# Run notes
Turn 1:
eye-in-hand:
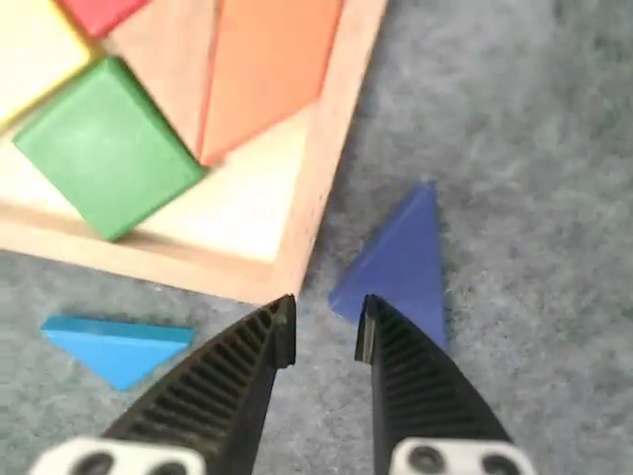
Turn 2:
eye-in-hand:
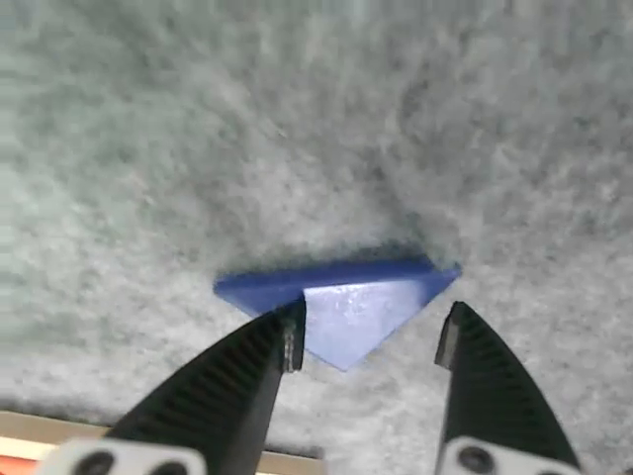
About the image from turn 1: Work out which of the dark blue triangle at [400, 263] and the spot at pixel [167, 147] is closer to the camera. The spot at pixel [167, 147]
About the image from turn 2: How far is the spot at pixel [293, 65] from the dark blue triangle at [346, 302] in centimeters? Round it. Roughly 6 cm
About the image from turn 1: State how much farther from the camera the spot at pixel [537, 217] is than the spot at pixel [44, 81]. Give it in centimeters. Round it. Roughly 3 cm
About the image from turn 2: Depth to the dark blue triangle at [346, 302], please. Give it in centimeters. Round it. Roughly 12 cm
